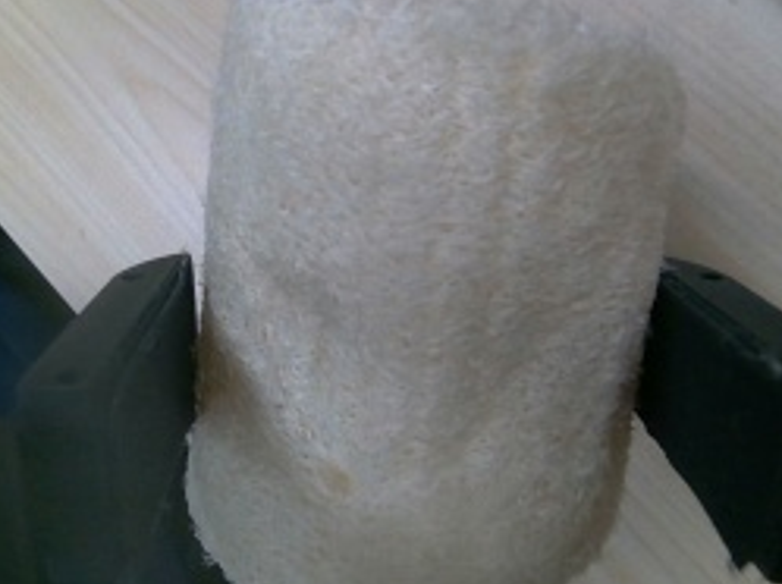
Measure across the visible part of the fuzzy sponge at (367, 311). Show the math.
True span ≈ 5.3 cm
Edges: (206, 297), (641, 336)
Apparent span = sqrt((641 - 206)^2 + (336 - 297)^2) = 437 px
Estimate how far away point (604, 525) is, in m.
0.088
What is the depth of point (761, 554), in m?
0.071
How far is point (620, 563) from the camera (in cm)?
15.0
